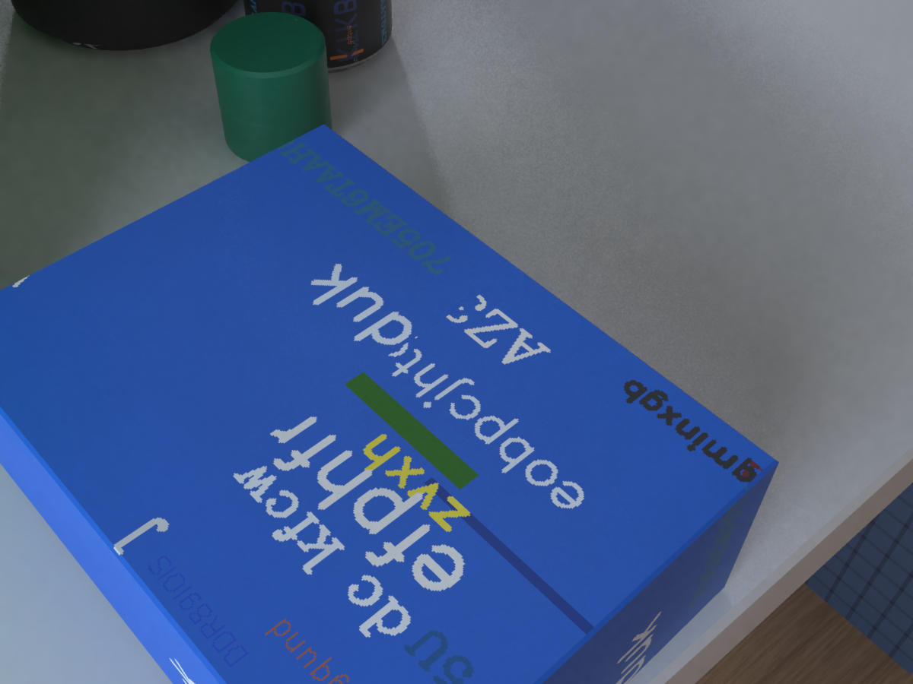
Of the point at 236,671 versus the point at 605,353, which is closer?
the point at 236,671

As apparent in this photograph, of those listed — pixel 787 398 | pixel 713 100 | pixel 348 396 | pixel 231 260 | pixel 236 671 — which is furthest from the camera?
pixel 713 100

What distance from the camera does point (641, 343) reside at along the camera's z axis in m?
0.302

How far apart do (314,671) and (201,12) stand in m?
0.280

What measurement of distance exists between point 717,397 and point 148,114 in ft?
0.701

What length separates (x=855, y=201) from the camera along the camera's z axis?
0.345 metres

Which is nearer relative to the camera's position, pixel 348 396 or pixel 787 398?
pixel 348 396

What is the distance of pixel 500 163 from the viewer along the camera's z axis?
1.160ft

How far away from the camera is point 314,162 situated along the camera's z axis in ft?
0.883

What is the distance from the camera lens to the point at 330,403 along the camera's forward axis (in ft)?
0.717

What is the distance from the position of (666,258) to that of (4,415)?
0.195m

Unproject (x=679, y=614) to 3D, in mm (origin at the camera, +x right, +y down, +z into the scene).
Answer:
(48, 59, 231)

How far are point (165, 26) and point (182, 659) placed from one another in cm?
25.7

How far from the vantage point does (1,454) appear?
0.838ft

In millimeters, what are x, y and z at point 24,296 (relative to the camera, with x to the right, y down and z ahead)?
(-96, -10, 236)

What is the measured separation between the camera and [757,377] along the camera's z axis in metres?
0.295

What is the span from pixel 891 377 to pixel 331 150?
0.165m

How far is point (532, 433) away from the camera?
21.5 cm

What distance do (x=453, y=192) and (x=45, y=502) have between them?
0.533 ft

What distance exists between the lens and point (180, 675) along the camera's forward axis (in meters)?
0.214

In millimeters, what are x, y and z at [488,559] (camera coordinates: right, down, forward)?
(6, 40, 196)

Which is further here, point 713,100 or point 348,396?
point 713,100

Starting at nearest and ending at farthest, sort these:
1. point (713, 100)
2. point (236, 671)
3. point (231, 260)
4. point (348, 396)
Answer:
point (236, 671)
point (348, 396)
point (231, 260)
point (713, 100)
